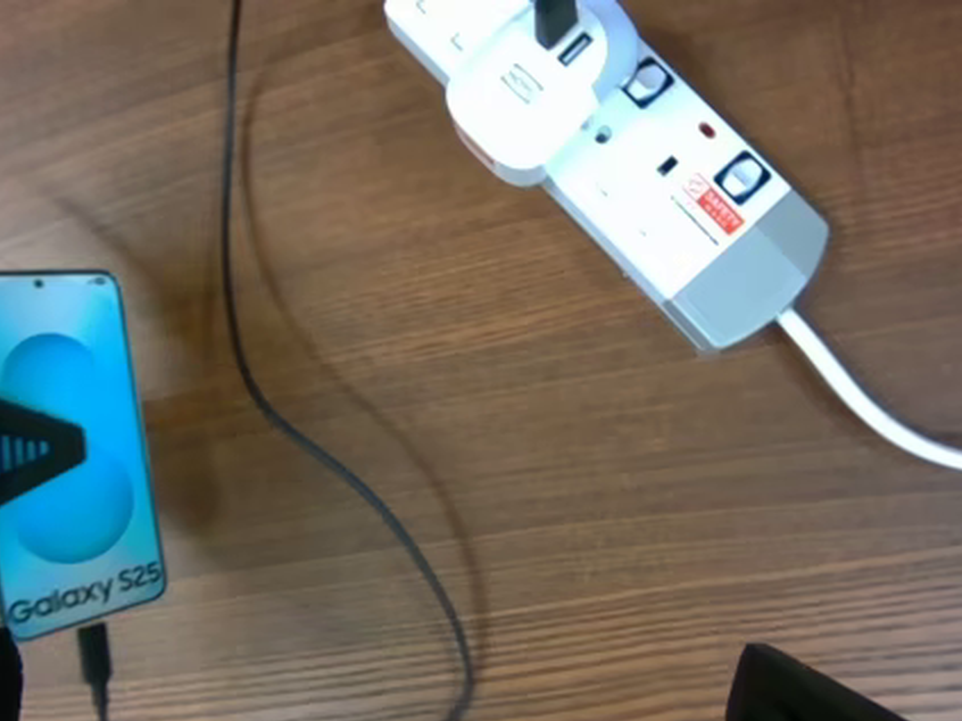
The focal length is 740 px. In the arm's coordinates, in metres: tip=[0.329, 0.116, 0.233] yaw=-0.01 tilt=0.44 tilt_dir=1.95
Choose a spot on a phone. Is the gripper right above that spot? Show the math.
Phone: pixel (42, 342)
Spot straight below the gripper: (472, 474)
Error right in the picture ≈ -0.171 m
Error up in the picture ≈ 0.056 m
Picture right, in the arm's axes = (cos(yaw), sin(yaw)) = (cos(-0.01), sin(-0.01)) = (1.000, -0.010)
Picture up, in the arm's axes = (-sin(yaw), cos(yaw)) = (0.010, 1.000)
Move = error right × picture right + error up × picture up = -0.171 × (1.000, -0.010) + 0.056 × (0.010, 1.000) = (-0.170, 0.058) m
New position = tip + move = (0.329, 0.116) + (-0.170, 0.058) = (0.159, 0.174) m
Distance to move = √((-0.170)² + 0.058²) = 0.180 m
Lined up (within 0.02 m)? 0.180 ≥ 0.02, so no
